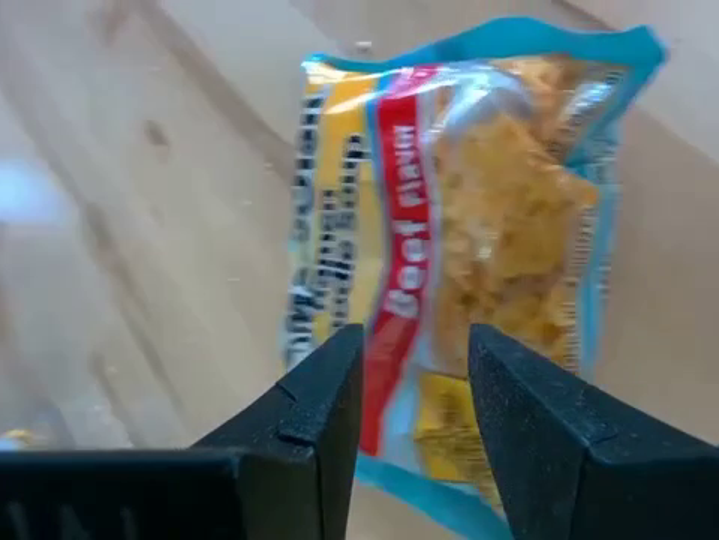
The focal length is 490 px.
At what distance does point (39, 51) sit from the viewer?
324 mm

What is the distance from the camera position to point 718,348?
12.5 cm

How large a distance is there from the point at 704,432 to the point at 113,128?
0.992 ft

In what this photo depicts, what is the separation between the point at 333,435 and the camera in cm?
6.6

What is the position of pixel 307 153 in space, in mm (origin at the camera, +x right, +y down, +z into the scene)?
(-16, -36, 152)

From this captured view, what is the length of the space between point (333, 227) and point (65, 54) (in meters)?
0.266

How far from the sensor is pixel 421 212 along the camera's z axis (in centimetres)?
12.4

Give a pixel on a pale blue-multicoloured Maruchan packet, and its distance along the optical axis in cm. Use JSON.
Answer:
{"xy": [487, 225], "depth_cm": 11.4}

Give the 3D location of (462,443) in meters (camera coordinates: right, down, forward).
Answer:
(0.027, 0.045, 0.125)

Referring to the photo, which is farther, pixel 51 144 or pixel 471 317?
pixel 51 144

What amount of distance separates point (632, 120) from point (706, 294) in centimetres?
5.3

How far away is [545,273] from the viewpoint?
0.365 feet

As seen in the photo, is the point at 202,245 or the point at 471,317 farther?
the point at 202,245

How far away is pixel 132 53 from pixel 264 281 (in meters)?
0.158

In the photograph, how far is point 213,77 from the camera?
234mm

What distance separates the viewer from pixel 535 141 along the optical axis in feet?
0.364

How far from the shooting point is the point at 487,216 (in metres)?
0.114

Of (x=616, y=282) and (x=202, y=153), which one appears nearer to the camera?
(x=616, y=282)
